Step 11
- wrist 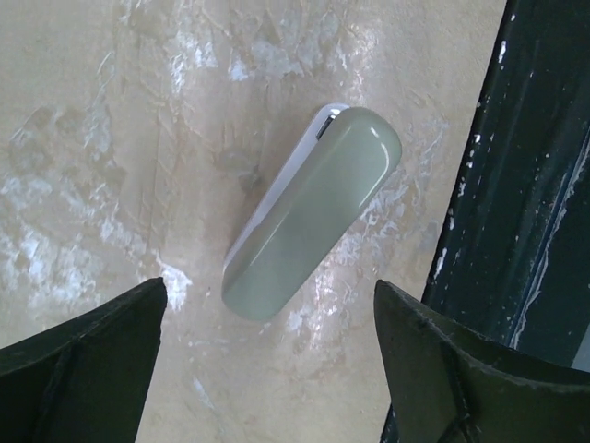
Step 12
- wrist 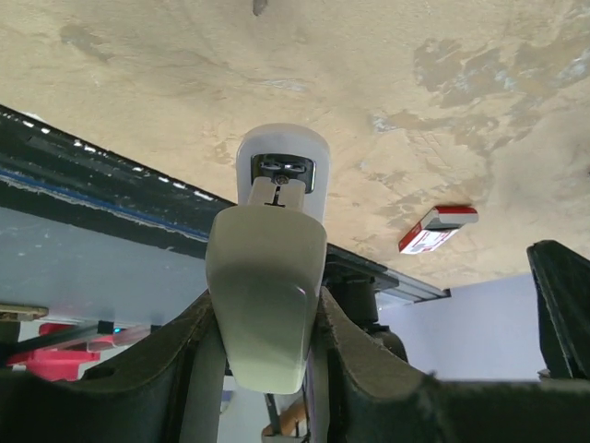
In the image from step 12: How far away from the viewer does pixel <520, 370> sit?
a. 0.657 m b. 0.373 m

a

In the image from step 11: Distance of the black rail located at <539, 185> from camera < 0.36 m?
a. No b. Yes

b

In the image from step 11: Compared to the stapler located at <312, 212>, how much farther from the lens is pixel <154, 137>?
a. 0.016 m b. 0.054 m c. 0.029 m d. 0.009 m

c

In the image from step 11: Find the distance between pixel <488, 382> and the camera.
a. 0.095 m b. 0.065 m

b

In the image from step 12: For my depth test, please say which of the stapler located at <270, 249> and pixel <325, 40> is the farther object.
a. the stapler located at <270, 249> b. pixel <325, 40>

b

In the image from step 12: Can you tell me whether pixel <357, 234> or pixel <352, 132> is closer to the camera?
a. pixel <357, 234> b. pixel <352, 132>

b

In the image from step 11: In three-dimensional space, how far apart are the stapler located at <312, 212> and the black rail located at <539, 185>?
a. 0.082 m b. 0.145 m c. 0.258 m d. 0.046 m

b

